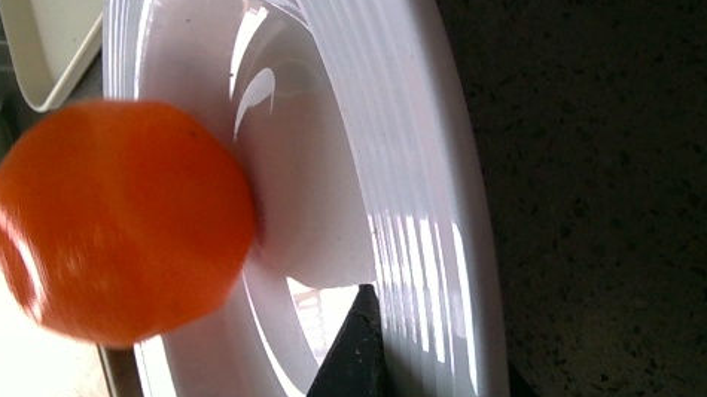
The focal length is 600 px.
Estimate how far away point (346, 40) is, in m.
0.073
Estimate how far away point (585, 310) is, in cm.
12.0
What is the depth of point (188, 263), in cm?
14.8
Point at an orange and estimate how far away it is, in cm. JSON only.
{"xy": [121, 217], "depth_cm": 13.9}
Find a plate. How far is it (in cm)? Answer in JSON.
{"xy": [270, 5], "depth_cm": 14.1}
